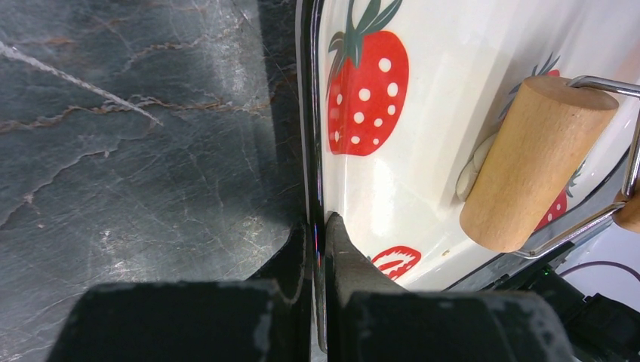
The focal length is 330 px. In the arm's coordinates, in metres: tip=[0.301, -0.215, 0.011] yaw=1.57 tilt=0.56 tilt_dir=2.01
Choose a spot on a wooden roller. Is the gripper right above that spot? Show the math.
Wooden roller: at (561, 115)
Spot straight below the gripper: (313, 213)
Offset right in the image ≈ 0.113 m
Offset up in the image ≈ 0.038 m
Image right, in the arm's axes = (cos(yaw), sin(yaw)) = (cos(1.57), sin(1.57)) = (0.001, 1.000)
Image up, in the arm's axes = (-sin(yaw), cos(yaw)) = (-1.000, 0.001)
Move = offset right * image right + offset up * image up = 0.113 * (0.001, 1.000) + 0.038 * (-1.000, 0.001) = (-0.038, 0.113) m
Goal = tip + move = (0.301, -0.215) + (-0.038, 0.113) = (0.263, -0.102) m
Distance to move = sqrt((-0.038)^2 + 0.113^2) = 0.119 m
Lined up (within 0.02 m)? 0.119 >= 0.02, so no
